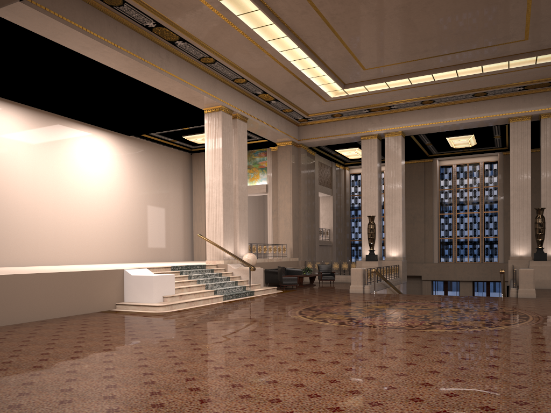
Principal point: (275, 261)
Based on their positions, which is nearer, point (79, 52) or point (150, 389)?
point (150, 389)

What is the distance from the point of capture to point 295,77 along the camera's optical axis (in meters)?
16.1

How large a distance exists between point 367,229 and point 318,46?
862cm

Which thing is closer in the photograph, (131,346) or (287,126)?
(131,346)

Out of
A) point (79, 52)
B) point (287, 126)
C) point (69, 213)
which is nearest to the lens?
point (79, 52)

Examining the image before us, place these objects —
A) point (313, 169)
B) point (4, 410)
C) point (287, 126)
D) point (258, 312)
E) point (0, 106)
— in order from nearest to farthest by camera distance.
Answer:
point (4, 410)
point (258, 312)
point (0, 106)
point (287, 126)
point (313, 169)

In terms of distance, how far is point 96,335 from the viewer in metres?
7.75

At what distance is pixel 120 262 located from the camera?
19.6 metres

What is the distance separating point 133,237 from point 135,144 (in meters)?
4.01

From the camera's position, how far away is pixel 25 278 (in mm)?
9379

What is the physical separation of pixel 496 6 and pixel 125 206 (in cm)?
1484

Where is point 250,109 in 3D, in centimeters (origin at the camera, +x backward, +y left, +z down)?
(-1769, 93, -564)

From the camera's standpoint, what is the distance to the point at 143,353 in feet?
20.7

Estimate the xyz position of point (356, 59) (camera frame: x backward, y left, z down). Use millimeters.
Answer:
(-15062, -2573, -6388)

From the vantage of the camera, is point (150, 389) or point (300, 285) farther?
point (300, 285)

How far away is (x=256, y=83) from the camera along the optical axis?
649 inches

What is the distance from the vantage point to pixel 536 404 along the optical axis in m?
4.04

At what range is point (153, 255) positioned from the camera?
2138cm

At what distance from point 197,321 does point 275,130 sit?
12352 millimetres

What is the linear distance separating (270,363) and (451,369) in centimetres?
206

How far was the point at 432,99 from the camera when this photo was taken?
18445 mm

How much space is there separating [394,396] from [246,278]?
1167cm

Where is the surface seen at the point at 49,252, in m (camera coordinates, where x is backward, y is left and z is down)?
(-16.57, 7.91, -0.29)
